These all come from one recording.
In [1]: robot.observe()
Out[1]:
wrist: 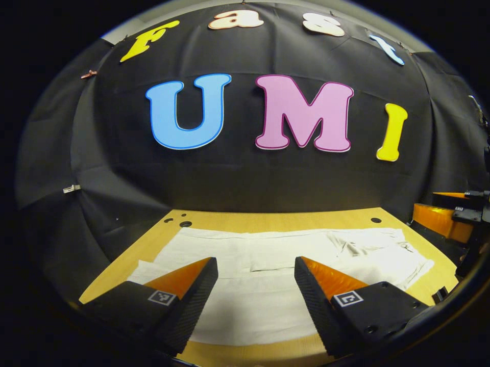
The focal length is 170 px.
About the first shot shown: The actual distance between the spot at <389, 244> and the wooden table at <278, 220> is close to 0.45 m.
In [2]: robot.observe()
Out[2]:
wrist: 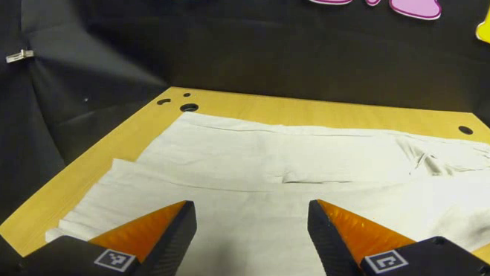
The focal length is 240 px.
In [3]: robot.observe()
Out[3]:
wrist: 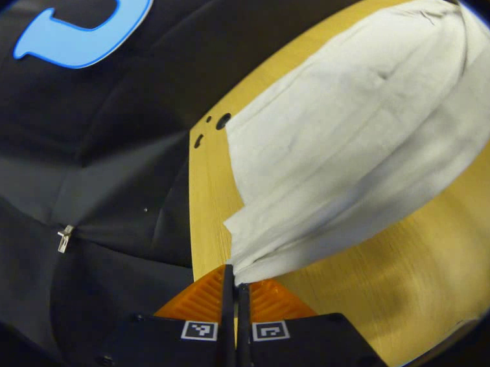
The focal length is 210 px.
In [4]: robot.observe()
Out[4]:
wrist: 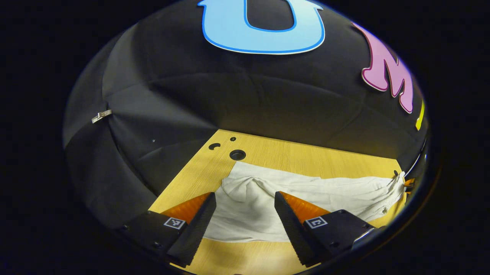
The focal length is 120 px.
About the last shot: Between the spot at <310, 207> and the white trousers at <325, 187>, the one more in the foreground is the spot at <310, 207>.
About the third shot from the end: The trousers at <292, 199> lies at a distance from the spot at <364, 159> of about 0.17 m.
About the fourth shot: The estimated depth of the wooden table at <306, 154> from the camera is 0.40 m.
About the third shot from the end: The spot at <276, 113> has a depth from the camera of 0.64 m.
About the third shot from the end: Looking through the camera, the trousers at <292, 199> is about 0.37 m away.
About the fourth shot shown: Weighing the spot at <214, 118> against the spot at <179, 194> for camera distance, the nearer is the spot at <179, 194>.
